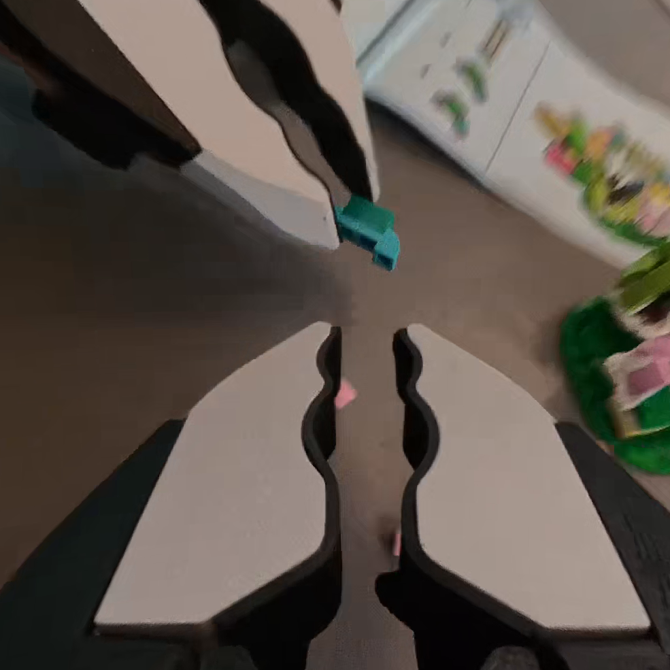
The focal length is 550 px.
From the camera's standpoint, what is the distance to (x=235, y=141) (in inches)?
5.90

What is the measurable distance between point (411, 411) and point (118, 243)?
0.139 m

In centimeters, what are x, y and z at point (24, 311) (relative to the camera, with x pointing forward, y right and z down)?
(17.9, -9.6, -0.6)

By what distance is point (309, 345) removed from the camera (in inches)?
4.60

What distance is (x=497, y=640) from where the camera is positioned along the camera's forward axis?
2.48 inches

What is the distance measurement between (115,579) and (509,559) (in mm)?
50

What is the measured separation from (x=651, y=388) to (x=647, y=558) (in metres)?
0.121

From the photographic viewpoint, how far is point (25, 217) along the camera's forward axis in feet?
0.637

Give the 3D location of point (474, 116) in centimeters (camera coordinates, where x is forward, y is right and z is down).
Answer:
(25.8, 6.6, -10.1)

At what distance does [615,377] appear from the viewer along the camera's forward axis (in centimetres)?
19.8

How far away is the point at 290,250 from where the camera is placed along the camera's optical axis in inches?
8.33

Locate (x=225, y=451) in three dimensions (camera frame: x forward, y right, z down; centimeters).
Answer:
(8.9, -1.7, 1.9)

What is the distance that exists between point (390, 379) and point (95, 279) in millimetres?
105

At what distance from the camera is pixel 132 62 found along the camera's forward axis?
0.440ft

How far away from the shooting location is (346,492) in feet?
0.574

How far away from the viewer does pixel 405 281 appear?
21.7 cm
